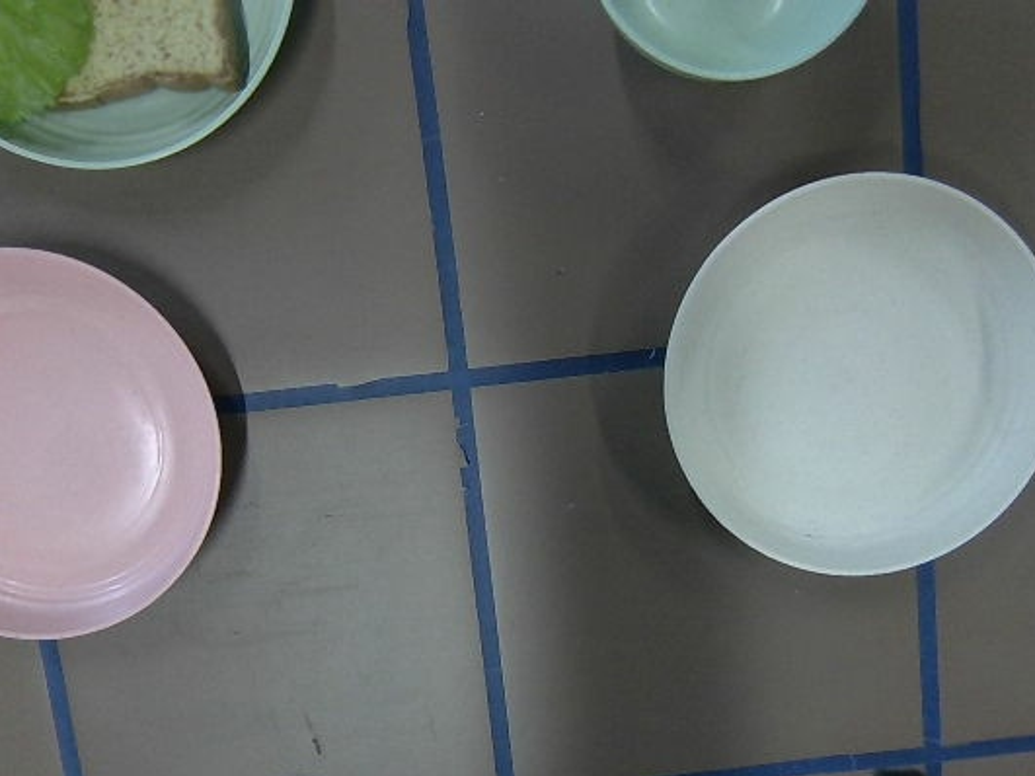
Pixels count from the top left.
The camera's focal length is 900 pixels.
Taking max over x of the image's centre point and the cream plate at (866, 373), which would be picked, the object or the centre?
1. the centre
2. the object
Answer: 2.
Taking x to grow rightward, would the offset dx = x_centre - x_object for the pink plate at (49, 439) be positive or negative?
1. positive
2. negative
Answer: 1.
